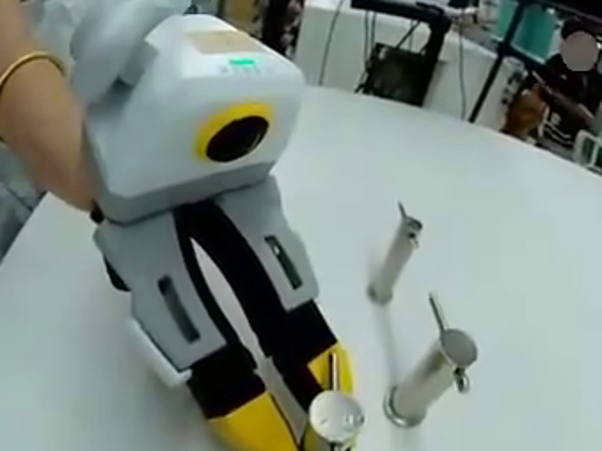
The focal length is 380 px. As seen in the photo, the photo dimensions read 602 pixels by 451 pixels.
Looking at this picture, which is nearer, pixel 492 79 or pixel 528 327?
pixel 528 327

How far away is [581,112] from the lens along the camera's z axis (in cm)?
176.4

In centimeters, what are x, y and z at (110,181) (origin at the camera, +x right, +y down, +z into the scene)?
(-6.1, -1.7, 11.1)

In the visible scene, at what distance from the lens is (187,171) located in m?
0.123

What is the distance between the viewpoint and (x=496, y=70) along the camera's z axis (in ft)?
5.017

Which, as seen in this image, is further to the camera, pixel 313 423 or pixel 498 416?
pixel 498 416

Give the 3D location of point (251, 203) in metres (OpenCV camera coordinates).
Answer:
(-0.022, -0.010, 0.166)

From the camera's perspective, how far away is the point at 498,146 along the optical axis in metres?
0.544

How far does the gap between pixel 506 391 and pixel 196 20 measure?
260mm

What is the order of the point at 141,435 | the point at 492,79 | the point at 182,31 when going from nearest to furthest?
the point at 182,31
the point at 141,435
the point at 492,79

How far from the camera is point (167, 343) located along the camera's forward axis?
0.397 feet

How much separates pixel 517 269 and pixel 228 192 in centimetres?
27.4

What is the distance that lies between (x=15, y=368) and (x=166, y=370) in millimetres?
130

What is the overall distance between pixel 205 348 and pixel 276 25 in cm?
373.5

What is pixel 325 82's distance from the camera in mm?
1976

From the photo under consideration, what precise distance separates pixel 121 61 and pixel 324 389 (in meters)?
0.143

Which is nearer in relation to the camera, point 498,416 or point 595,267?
point 498,416

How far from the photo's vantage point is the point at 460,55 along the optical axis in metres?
1.684

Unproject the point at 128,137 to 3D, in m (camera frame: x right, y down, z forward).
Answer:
(-0.052, -0.029, 0.104)

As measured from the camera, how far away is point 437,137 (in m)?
0.500

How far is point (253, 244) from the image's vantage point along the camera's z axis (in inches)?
6.25

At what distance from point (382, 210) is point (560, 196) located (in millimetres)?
343

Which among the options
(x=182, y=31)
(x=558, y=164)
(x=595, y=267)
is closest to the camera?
(x=182, y=31)
